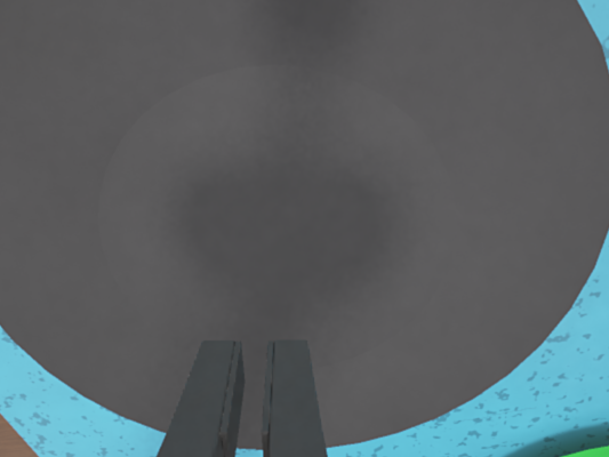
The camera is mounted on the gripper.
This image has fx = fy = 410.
- the plate at pixel (275, 171) depth (from camera): 15.9 centimetres.
- the spot at (6, 295) distance from lens: 17.6 centimetres.
- the spot at (326, 296) camera range: 19.1 centimetres.
- the spot at (122, 283) farther than the spot at (291, 10) by: 5.8 centimetres.
- depth gap the spot at (18, 363) vs the spot at (472, 246): 4.0 centimetres.
- dist the spot at (6, 295) to the plate at pixel (275, 171): 13.0 centimetres.
- viewer distance to the spot at (170, 271): 18.2 centimetres.
